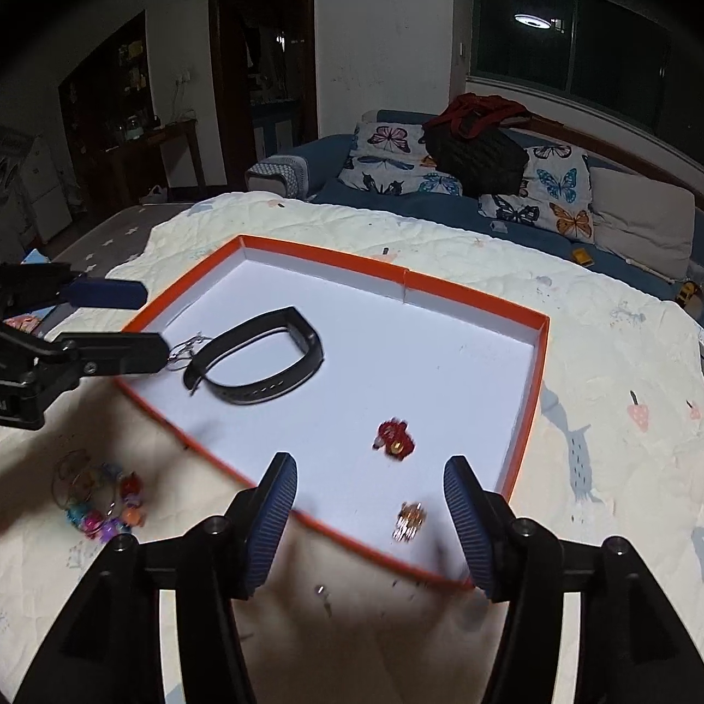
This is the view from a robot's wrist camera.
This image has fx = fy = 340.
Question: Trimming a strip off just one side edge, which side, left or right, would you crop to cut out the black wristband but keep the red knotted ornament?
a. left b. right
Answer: a

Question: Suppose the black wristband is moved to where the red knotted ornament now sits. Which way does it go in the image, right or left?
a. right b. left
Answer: a

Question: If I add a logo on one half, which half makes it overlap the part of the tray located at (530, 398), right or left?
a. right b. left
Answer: a

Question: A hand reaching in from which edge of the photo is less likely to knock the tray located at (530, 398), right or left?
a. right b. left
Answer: b

